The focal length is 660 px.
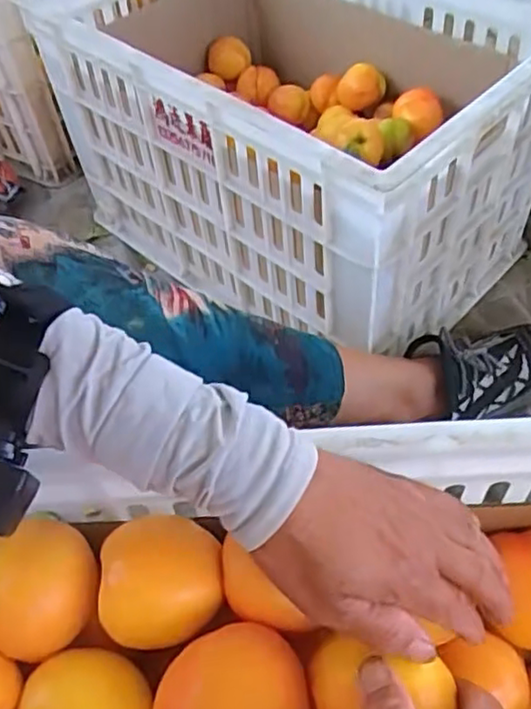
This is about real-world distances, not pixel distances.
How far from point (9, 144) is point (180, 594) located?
2.746 feet

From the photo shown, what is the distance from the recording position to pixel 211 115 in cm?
56.9

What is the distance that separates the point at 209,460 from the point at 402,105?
58.7cm

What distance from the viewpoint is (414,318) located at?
0.665 metres

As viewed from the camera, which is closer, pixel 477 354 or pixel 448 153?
pixel 448 153

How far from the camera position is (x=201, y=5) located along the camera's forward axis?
87.3cm

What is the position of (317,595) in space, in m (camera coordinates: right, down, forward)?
(0.023, 0.105, 0.290)

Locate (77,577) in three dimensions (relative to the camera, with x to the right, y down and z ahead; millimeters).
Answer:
(-99, 117, 356)

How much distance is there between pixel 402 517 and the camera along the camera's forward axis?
307mm

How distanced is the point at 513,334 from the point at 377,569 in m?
0.438

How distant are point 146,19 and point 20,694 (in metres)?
0.799

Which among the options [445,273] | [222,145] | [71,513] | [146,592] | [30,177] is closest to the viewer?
[146,592]

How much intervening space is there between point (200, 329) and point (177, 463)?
187 millimetres

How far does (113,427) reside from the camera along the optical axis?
0.283 metres

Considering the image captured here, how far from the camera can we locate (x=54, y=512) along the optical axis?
1.231 ft

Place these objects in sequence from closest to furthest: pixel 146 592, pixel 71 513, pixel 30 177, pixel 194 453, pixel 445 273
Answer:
pixel 194 453 < pixel 146 592 < pixel 71 513 < pixel 445 273 < pixel 30 177

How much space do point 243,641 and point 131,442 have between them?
116 mm

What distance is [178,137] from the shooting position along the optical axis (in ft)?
2.122

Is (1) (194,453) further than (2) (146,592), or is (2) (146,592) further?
(2) (146,592)

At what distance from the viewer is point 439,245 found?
0.606 metres

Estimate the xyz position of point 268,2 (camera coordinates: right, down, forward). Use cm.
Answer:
(0.4, -47.1, 85.9)

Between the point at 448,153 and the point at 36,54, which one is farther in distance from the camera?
the point at 36,54

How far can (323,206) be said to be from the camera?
53.4cm
